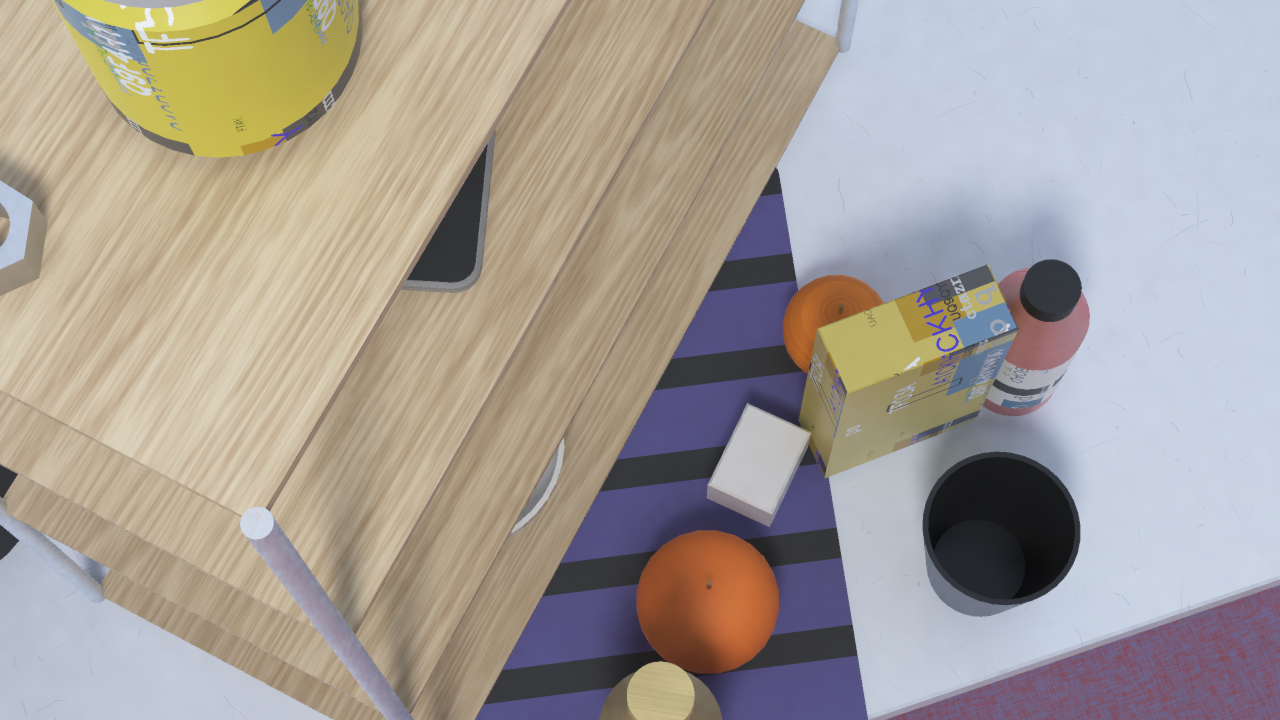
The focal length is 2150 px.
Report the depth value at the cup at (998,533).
47.6 inches
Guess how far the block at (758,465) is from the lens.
46.9 inches
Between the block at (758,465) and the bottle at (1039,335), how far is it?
6.8 inches
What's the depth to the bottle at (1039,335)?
44.4 inches
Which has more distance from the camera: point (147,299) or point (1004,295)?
point (1004,295)
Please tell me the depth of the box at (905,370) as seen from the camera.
42.3 inches
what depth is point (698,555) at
44.8 inches
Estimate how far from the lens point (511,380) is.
41.0 inches
